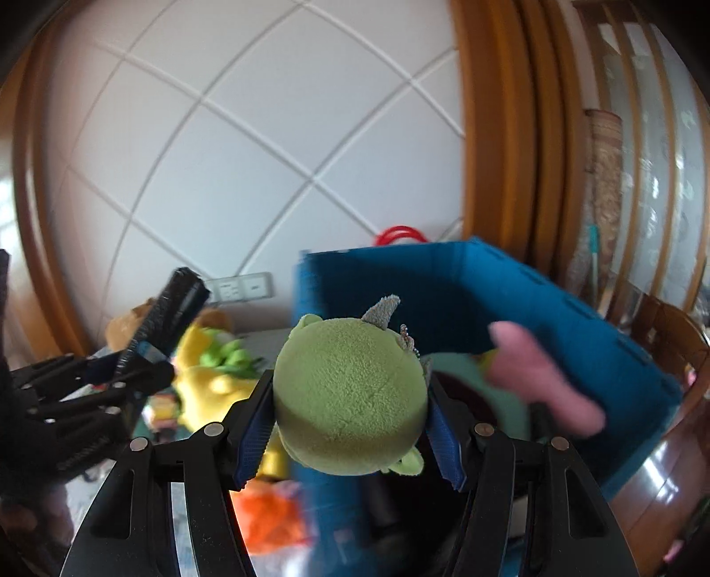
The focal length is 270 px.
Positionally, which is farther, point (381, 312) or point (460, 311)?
point (460, 311)

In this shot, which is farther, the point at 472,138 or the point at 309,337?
the point at 472,138

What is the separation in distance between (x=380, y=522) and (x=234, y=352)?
44.1cm

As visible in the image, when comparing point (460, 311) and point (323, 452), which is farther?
point (460, 311)

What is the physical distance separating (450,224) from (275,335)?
65.1cm

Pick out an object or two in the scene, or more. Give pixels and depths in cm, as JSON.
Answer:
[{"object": "round green plush toy", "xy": [351, 395], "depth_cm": 8.8}, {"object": "pink plush", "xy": [546, 382], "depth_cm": 28.5}, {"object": "black roll", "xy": [173, 311], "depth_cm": 15.8}, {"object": "bin", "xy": [533, 311], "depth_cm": 40.4}]

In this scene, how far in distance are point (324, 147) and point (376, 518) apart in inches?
31.11

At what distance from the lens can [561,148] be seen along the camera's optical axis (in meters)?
0.561

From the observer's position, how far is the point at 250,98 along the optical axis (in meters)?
0.553

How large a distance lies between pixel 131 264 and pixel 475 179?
1102 mm

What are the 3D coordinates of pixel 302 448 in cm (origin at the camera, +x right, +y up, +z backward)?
(-1.7, -5.2, -8.8)

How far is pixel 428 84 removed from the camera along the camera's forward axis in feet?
1.927

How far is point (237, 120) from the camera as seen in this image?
57.8cm

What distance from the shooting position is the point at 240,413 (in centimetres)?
8.1

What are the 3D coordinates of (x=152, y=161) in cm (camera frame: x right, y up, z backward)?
(-58.3, 42.3, -57.4)

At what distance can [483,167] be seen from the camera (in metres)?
0.620

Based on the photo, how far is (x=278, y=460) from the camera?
16.56 inches

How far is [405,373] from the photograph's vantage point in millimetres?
94
